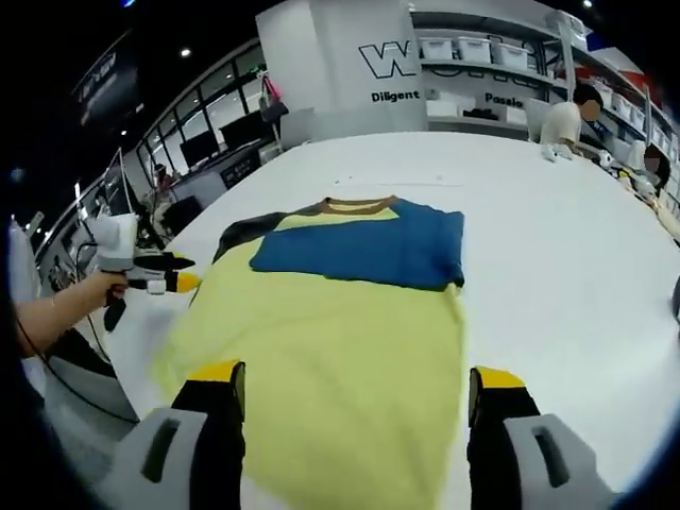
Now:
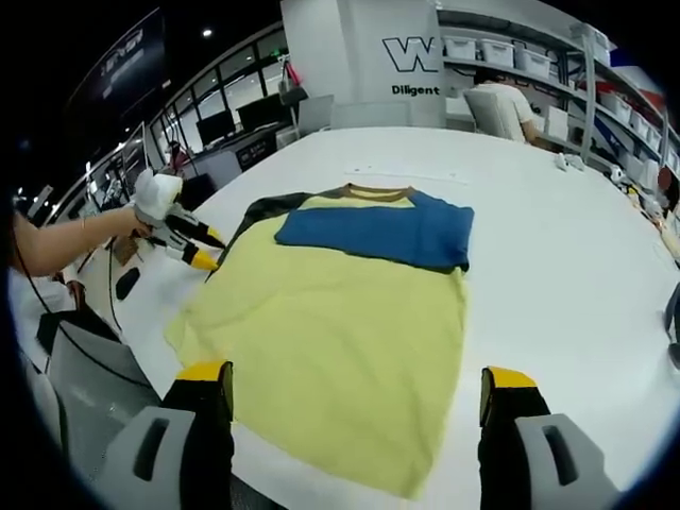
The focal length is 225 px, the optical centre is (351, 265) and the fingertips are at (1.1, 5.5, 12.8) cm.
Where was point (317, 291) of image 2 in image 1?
[294, 322]
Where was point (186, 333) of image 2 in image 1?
[168, 371]
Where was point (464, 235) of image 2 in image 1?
[456, 244]
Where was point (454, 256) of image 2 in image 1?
[446, 271]
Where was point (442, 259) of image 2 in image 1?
[432, 276]
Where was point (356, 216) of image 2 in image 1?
[335, 233]
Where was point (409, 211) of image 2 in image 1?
[392, 223]
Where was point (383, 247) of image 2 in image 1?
[364, 266]
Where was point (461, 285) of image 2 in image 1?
[457, 304]
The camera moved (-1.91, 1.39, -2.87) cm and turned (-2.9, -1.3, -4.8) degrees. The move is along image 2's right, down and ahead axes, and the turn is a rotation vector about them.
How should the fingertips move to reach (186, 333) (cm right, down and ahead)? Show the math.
Match in image 1: (168, 371)
Lens distortion: too large to triangulate
Depth by eye ~ 23.8 cm
Right of the camera ~ -22.8 cm
Down from the camera ~ 9.3 cm
Offset = (right, down, depth) - fingertips = (-22.8, 9.3, 23.8) - (1.1, 5.5, 12.8) = (-23.9, 3.8, 11.0) cm
Between the fingers? no
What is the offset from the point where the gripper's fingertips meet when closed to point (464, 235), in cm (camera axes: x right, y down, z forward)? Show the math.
Match in image 1: (456, 244)
Lens distortion: small
With the camera's turn undone = (456, 244) rotated by (2.9, 1.3, 4.8) degrees = (465, 241)
Shift in y = 241 - 235 = 6 px, too small to triangulate
Depth by eye ~ 27.5 cm
Right of the camera ~ 15.4 cm
Down from the camera ~ -4.1 cm
Offset = (right, down, depth) - fingertips = (15.4, -4.1, 27.5) - (1.1, 5.5, 12.8) = (14.3, -9.6, 14.7) cm
Between the fingers? no
